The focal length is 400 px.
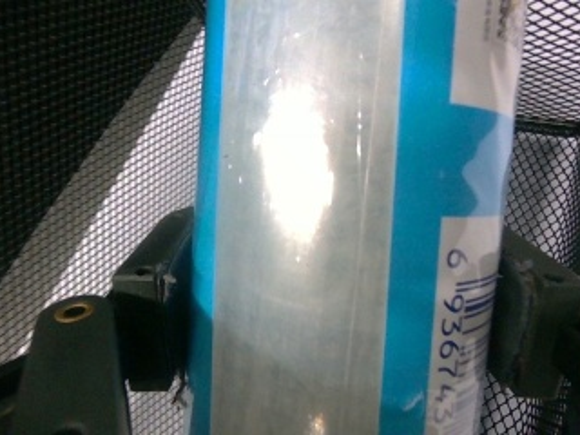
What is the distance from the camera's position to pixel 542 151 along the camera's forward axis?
169 mm

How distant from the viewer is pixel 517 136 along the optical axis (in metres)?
0.176

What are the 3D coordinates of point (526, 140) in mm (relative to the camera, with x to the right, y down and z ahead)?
(104, -34, 173)

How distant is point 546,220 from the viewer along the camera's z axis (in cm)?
16.3

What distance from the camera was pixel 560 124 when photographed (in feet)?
0.534

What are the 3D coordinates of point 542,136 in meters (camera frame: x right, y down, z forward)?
(0.110, -0.035, 0.170)

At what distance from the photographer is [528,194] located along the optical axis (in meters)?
0.167

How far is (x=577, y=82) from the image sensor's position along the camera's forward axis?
0.143 meters

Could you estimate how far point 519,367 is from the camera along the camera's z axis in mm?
71

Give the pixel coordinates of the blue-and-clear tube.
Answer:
(330, 218)

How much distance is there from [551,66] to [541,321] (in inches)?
4.52

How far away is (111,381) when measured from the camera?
50mm

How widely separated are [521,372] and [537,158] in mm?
129
